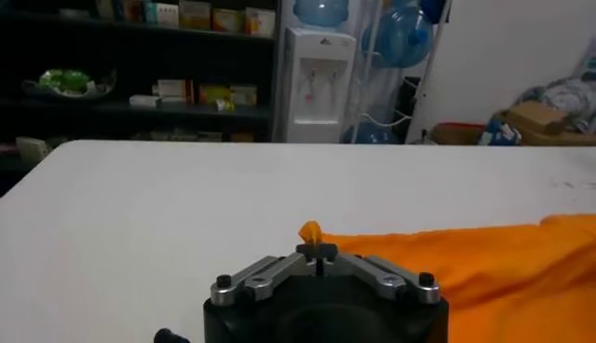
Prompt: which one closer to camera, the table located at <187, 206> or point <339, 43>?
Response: The table located at <187, 206>

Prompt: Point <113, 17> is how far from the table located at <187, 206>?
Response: 1.550 metres

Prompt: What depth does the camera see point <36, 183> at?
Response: 0.388 metres

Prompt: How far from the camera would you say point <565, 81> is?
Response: 2.092 metres

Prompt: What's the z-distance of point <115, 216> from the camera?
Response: 0.351 metres

